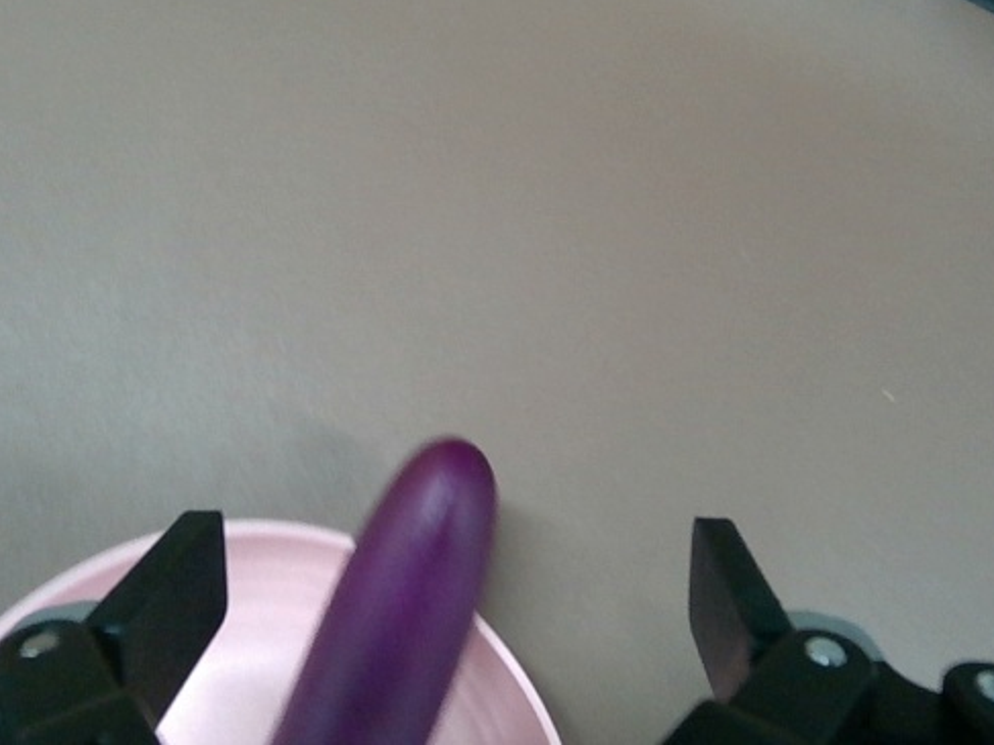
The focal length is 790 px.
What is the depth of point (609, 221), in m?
0.323
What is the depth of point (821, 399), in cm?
30.6
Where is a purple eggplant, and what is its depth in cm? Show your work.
Position in the image: (394, 627)
Opposite edges: (339, 580), (468, 633)
Span in pixels = √((468 − 339)² + (633 − 580)²) = 139 px
True span ≈ 3.7 cm
Depth = focal length × true span ÷ span in pixels = 790 × 3.7 ÷ 139 = 21.0 cm
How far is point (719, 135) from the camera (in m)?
0.346
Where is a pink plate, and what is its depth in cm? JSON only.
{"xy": [282, 566], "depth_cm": 24.7}
